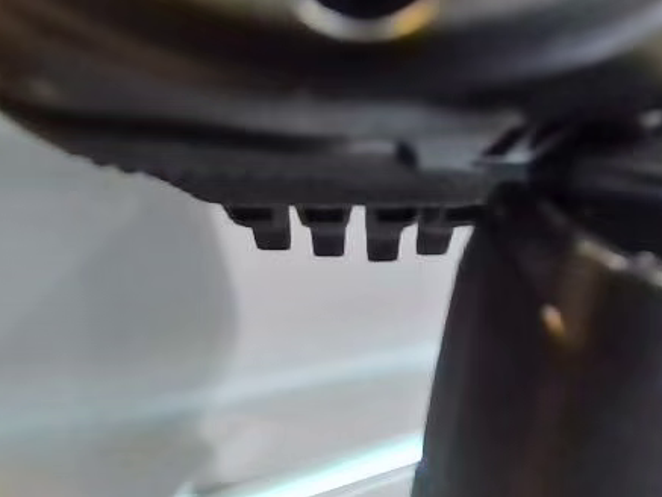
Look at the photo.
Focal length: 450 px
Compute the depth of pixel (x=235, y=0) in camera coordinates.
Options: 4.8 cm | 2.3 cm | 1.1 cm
4.8 cm
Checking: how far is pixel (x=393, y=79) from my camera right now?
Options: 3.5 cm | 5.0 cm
5.0 cm
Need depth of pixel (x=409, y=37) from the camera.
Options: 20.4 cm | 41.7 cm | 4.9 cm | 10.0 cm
4.9 cm
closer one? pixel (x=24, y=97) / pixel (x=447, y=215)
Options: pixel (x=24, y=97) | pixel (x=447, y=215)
pixel (x=24, y=97)
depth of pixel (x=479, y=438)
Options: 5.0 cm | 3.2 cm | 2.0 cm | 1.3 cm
5.0 cm
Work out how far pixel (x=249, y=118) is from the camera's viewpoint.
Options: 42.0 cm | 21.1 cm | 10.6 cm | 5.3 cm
5.3 cm
